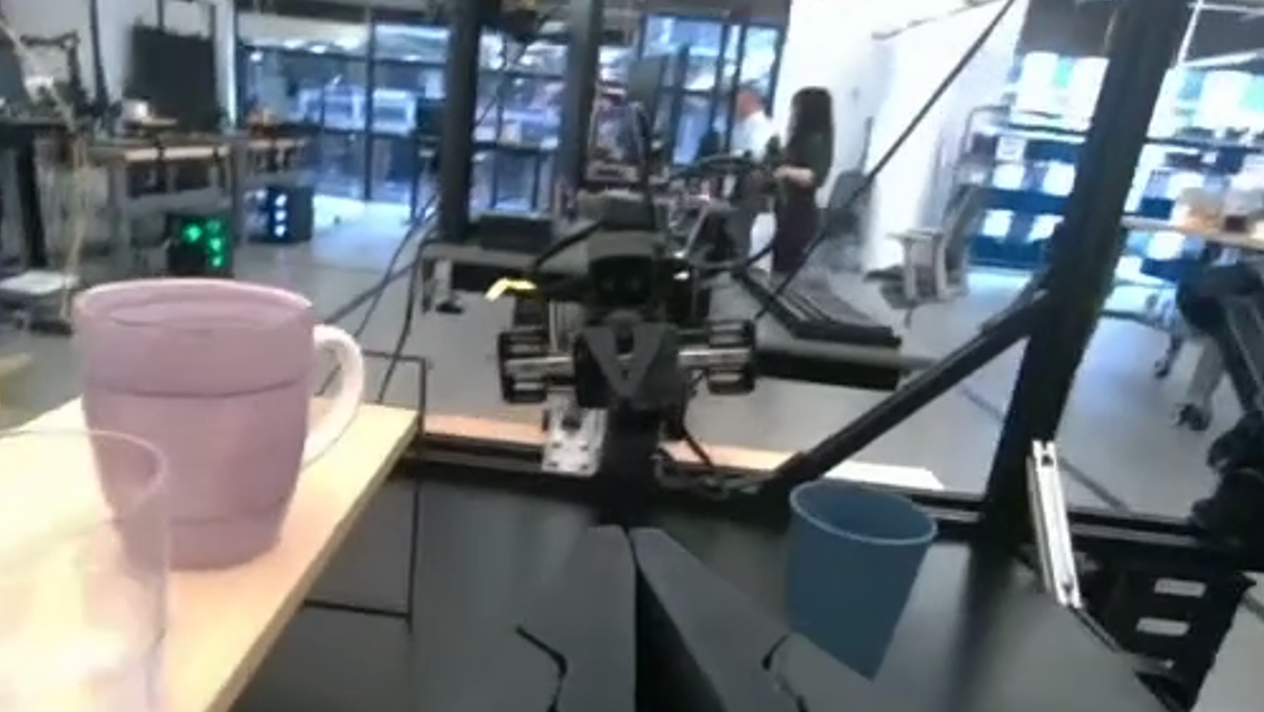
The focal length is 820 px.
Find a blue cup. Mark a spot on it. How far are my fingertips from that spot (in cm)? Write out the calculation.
Where the fingertips would meet: at (629, 570), depth ≈ 11.0 cm
Blue cup: at (849, 568), depth ≈ 48.3 cm
Ahead = object depth - fingertip depth = 48.3 - 11.0 = 37.3 cm
Right of the fingertips ≈ 16.5 cm
Down from the fingertips ≈ 6.4 cm
Total distance = √(ahead² + right² + down²) = √(37.3² + 16.5² + 6.4²) = 41.3 cm
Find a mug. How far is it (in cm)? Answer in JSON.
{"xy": [206, 419], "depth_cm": 29.3}
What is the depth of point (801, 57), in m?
4.809
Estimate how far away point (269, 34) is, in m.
4.934
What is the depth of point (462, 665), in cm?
52.7
